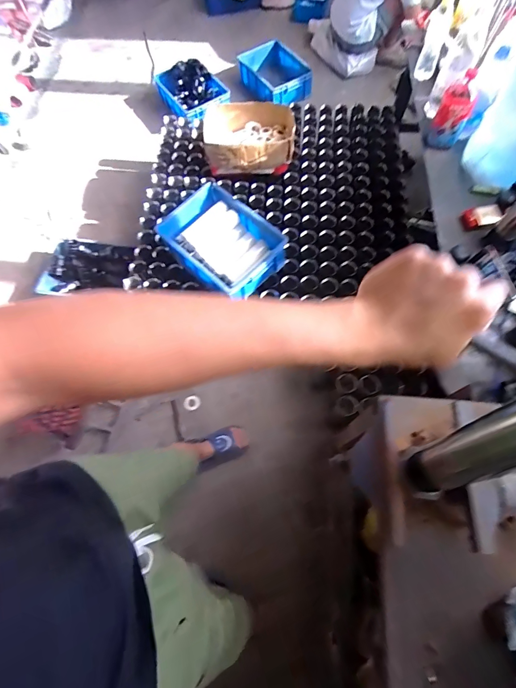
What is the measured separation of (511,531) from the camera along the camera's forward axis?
60.5cm

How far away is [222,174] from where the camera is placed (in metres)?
1.540

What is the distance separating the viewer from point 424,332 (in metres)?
0.266

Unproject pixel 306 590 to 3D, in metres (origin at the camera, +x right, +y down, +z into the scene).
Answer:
(0.166, 0.823, 1.183)

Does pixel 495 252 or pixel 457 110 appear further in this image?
pixel 457 110

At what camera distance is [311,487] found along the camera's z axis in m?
1.328

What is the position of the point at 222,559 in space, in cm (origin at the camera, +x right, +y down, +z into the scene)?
(-12.3, 75.6, 125.3)

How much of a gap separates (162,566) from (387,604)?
0.442 metres

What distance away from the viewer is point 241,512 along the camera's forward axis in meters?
1.324

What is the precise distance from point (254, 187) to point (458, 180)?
0.819m

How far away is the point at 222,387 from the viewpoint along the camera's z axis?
1.480 metres

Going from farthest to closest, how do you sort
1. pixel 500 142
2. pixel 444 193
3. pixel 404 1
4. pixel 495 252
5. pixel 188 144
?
pixel 404 1 → pixel 188 144 → pixel 444 193 → pixel 500 142 → pixel 495 252

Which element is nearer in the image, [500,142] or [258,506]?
[500,142]

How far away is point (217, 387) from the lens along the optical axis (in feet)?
4.872

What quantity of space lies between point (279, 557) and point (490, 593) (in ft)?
2.587

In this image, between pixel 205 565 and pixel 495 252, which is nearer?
pixel 495 252

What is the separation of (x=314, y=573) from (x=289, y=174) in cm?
158.9

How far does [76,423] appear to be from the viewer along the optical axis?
4.242ft

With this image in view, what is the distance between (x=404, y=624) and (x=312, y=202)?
1.424 m

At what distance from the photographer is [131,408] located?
59.66 inches

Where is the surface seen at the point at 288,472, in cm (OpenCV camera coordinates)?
(12.2, 49.8, 136.6)

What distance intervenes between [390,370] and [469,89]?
908 mm

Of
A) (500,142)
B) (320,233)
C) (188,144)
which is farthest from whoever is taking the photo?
(188,144)
